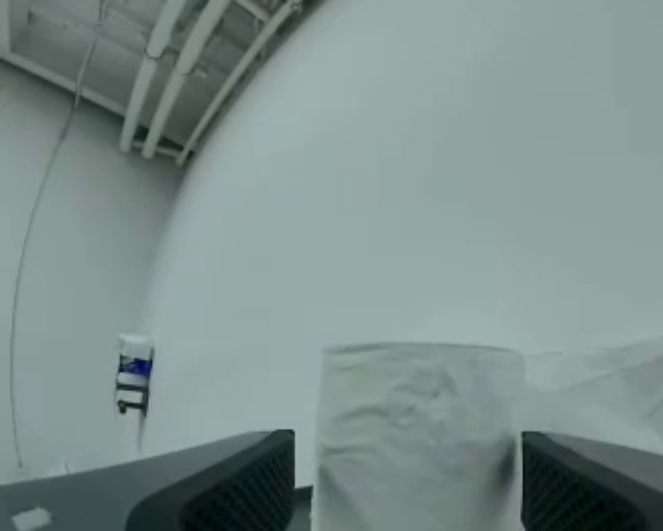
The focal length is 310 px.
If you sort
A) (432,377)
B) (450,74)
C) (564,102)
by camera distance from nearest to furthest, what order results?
(432,377) → (564,102) → (450,74)

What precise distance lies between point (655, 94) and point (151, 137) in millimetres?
2352

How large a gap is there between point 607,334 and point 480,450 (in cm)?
8.1

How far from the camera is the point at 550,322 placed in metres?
0.125

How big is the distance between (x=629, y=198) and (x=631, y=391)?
95 mm

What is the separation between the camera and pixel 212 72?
161.5cm

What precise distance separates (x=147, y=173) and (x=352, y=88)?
219.3 cm

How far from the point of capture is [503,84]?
0.192m

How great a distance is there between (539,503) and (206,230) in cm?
85.8

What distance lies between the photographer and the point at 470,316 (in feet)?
0.532

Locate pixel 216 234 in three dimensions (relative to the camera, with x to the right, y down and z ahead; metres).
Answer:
(-0.260, -0.068, 0.698)

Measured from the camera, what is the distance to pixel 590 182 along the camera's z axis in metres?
0.125

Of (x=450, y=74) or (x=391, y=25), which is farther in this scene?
(x=391, y=25)

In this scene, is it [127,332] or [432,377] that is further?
[127,332]

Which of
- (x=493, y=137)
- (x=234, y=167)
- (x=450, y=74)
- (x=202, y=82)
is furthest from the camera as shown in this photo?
(x=202, y=82)

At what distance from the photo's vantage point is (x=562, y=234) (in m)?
0.132

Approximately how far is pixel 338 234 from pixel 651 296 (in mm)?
252

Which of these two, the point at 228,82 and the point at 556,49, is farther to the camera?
the point at 228,82

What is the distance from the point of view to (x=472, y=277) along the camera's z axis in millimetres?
169

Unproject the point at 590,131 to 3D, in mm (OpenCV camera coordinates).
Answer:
(145, -82, 130)

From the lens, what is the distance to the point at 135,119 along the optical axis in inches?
67.91

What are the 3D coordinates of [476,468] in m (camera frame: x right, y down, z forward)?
(0.047, 0.070, 0.084)

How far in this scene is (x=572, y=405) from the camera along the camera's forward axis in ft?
0.339
